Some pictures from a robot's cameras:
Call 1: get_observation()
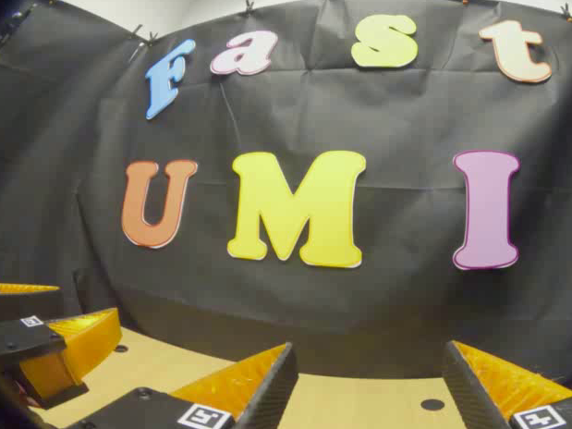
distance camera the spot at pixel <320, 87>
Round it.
Roughly 78 cm from the viewpoint.
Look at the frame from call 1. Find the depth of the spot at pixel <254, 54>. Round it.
It's 87 cm away.
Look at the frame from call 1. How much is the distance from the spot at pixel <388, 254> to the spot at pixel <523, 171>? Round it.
40 cm
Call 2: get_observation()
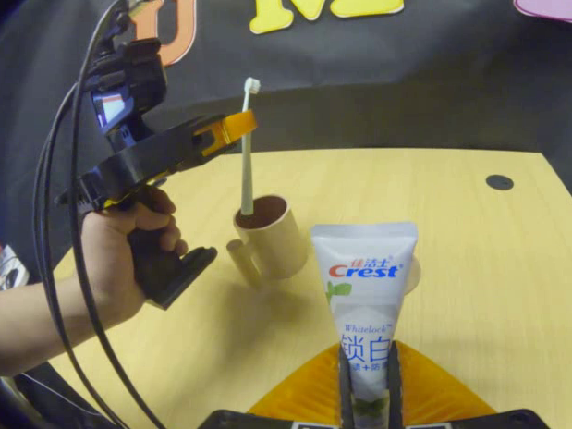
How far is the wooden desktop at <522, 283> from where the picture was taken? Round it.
It's roughly 26 cm from the lens.
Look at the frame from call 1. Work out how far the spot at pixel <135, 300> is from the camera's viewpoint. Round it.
Maybe 83 cm.
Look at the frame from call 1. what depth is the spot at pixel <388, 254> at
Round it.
The camera is 64 cm from the spot at pixel <388, 254>.
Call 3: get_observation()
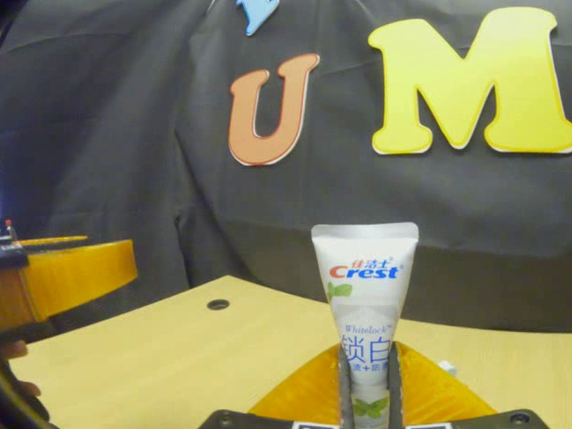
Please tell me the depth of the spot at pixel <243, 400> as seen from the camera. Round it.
The spot at pixel <243, 400> sits about 33 cm away.
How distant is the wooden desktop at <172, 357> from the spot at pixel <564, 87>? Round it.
Roughly 83 cm.
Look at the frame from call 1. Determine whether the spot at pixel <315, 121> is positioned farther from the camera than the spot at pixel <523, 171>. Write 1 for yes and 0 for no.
1
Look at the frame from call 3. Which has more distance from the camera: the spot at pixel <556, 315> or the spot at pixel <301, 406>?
Probably the spot at pixel <556, 315>.
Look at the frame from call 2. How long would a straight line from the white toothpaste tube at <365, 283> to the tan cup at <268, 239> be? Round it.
Looks like 25 cm.
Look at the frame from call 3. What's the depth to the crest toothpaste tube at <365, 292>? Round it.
Estimated at 10 cm.
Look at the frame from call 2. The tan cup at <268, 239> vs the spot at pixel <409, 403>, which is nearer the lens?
the spot at pixel <409, 403>
